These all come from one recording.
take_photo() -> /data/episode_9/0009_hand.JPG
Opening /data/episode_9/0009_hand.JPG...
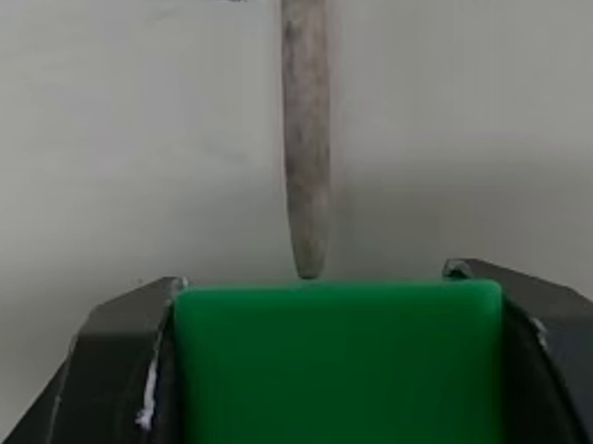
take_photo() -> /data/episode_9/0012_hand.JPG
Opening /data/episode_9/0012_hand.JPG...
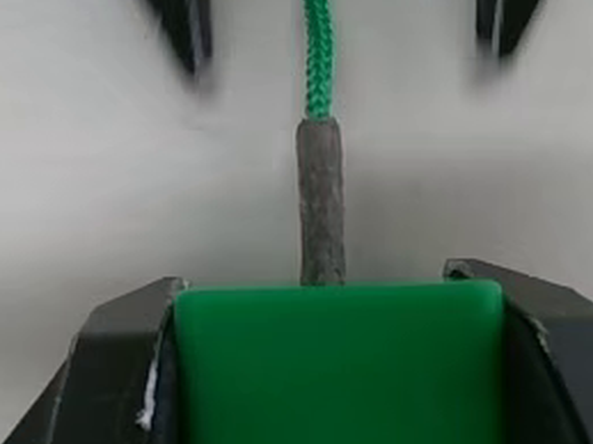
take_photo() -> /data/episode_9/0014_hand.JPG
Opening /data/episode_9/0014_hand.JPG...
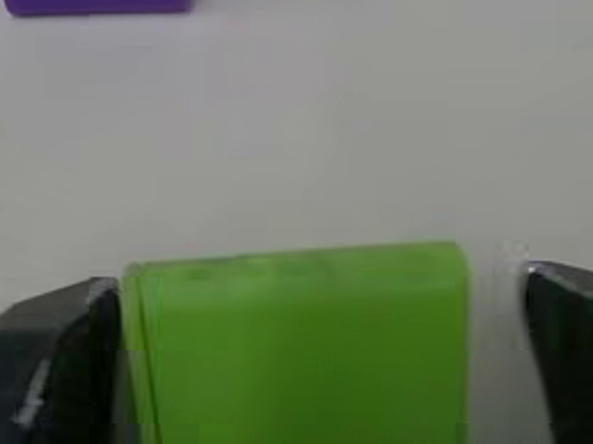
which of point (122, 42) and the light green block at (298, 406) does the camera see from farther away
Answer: point (122, 42)
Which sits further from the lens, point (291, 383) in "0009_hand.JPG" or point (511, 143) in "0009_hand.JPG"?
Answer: point (511, 143) in "0009_hand.JPG"
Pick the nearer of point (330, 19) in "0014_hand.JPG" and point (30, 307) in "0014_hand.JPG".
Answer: point (30, 307) in "0014_hand.JPG"
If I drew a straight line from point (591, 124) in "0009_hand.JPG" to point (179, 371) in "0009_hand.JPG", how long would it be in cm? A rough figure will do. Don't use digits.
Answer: six centimetres
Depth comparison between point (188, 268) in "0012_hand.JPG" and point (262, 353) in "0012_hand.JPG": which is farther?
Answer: point (188, 268) in "0012_hand.JPG"
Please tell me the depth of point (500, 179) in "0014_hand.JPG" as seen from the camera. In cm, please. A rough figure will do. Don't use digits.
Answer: twelve centimetres
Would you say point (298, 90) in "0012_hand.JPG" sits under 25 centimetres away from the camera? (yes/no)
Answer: yes
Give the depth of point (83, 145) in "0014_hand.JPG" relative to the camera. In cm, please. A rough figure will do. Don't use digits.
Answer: twelve centimetres
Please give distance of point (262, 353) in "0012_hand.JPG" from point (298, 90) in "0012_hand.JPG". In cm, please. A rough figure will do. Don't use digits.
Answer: four centimetres
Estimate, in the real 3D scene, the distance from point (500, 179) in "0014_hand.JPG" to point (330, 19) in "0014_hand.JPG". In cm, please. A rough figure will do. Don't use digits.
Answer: four centimetres
